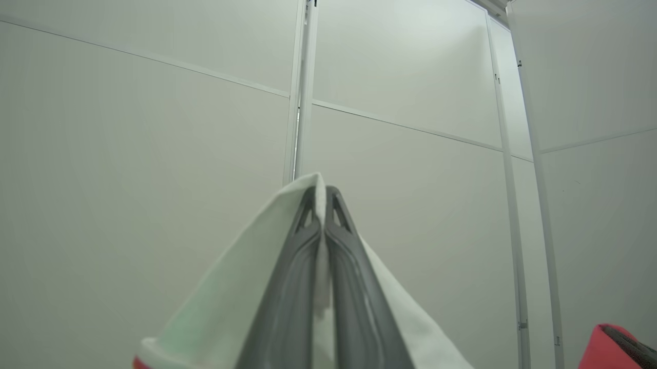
How much distance separates the camera from the spot at pixel (211,103), in centimeters?

Around 50.6 cm

distance camera the spot at pixel (231,91)
(Unit: centimeters)

Around 52.8 cm

How far away from the viewer does the spot at pixel (168,134) sit, in centimeters?

Around 47.4 cm

what depth is the spot at pixel (142,80) at
(Unit: centimeters)

Around 45.7 cm

Give me the range from the camera to the spot at pixel (95,54). (Unit: centimeters)

Around 44.4 cm

How much distance lies between the spot at pixel (186,105) and the spot at pixel (91,197), point to point, in centimeters?

Around 23.9 cm

